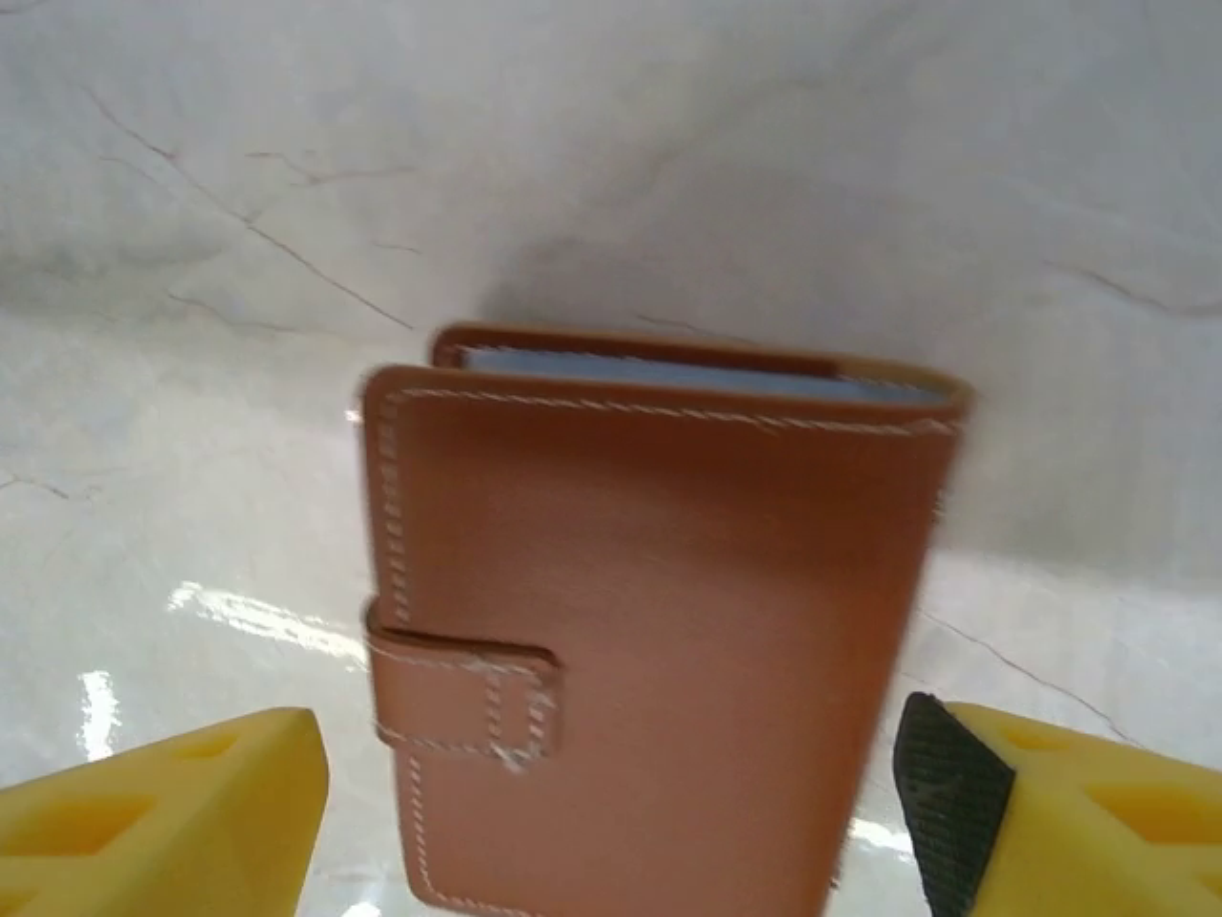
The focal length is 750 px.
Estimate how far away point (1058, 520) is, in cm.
10.8
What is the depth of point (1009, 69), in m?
0.087
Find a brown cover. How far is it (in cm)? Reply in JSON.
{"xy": [638, 616], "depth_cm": 10.3}
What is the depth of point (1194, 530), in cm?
10.4
